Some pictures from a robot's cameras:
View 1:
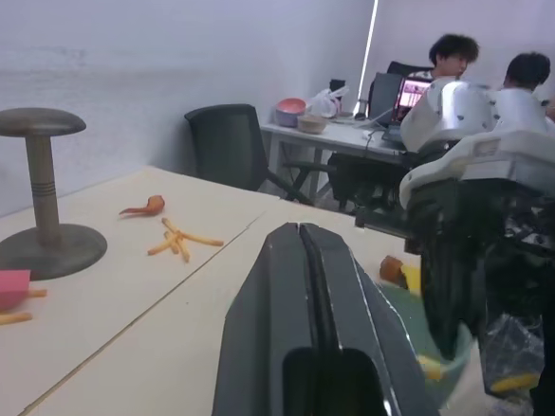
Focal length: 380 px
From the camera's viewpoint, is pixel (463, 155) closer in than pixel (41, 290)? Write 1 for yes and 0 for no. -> 1
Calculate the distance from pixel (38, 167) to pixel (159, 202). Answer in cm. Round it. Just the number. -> 27
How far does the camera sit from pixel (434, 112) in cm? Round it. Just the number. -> 27
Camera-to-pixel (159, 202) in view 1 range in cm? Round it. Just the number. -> 70
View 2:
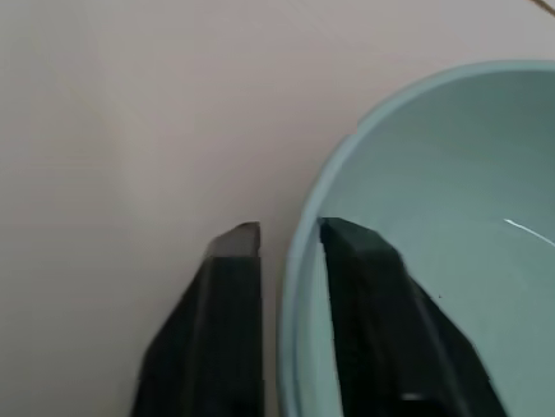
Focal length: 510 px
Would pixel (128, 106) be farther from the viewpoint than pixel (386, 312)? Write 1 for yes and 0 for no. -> 1
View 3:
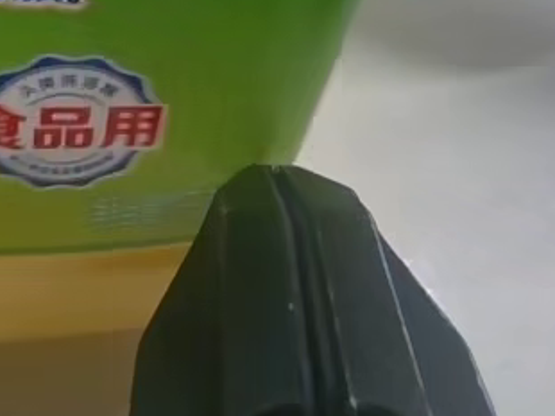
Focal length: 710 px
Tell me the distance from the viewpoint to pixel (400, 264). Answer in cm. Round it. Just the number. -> 7
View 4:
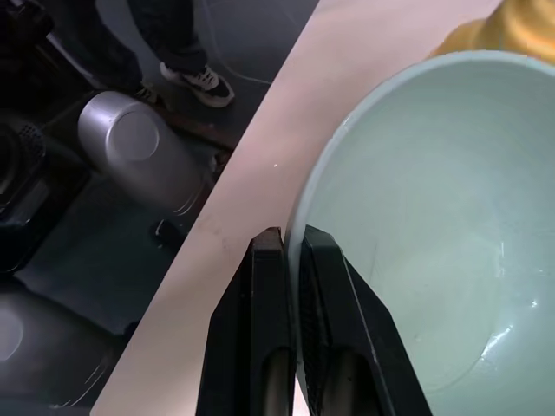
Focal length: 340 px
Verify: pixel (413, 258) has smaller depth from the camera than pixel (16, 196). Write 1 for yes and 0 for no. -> 1
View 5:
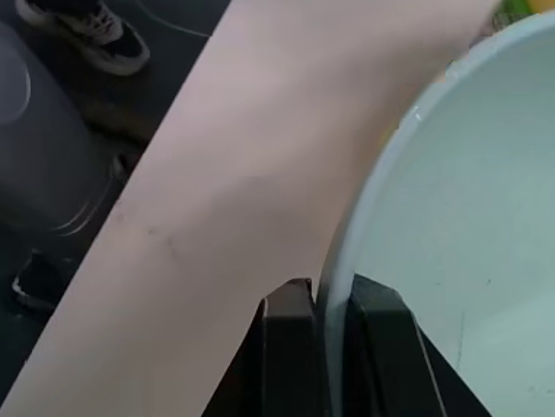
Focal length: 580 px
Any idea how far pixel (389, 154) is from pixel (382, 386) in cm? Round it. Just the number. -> 3
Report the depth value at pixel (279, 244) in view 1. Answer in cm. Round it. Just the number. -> 8
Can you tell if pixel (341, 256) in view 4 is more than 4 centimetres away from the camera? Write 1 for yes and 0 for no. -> 1
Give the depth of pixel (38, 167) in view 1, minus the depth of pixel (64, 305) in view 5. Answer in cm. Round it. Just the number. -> 23
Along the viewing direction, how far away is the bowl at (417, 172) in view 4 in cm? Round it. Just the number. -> 13
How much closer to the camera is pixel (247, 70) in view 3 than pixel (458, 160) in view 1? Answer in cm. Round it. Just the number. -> 12
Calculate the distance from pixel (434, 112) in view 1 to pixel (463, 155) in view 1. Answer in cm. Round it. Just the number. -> 8
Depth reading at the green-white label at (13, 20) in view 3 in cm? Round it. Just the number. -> 7
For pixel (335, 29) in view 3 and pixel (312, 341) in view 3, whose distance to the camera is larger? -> pixel (335, 29) in view 3
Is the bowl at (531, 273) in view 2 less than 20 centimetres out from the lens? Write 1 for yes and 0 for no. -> 1
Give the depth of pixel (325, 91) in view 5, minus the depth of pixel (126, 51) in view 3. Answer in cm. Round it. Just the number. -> 20
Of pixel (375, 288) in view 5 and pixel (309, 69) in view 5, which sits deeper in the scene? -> pixel (309, 69) in view 5
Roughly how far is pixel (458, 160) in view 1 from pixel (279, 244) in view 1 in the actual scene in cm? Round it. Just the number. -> 16
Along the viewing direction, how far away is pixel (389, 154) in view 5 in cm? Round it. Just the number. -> 8
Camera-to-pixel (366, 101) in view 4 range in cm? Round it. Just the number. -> 8
